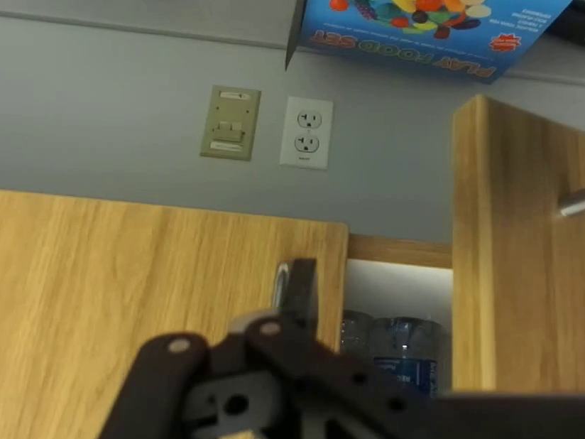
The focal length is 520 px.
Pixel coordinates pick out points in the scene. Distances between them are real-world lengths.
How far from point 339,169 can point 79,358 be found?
0.49m

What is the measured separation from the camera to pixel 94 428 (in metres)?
0.29

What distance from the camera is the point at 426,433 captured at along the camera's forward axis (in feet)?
0.25

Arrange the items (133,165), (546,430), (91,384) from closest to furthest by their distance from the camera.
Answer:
(546,430) < (91,384) < (133,165)

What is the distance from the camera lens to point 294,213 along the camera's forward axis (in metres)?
0.72

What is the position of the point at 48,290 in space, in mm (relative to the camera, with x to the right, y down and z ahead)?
(-138, 40, 317)

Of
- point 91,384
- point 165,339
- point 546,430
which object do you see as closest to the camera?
point 546,430

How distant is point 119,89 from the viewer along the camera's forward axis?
0.78 m

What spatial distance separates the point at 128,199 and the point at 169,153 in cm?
8.3

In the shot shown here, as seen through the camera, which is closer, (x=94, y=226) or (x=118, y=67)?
(x=94, y=226)

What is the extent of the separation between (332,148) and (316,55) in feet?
0.52

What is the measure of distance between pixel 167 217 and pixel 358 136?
0.47 metres

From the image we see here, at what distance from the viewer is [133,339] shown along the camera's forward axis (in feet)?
1.00

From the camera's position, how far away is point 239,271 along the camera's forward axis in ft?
1.04

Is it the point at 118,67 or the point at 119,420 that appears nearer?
the point at 119,420

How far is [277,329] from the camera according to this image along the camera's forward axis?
0.12 metres

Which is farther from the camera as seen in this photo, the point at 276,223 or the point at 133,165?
the point at 133,165

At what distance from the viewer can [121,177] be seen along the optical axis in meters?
0.74

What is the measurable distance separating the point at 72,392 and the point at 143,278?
69 mm

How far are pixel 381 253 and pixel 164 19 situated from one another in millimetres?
640

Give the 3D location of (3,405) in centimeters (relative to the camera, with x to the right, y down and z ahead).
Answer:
(-15.0, 9.8, 29.6)

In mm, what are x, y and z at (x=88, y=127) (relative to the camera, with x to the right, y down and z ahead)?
(-282, -129, 765)

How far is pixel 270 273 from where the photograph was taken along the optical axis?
0.32 m
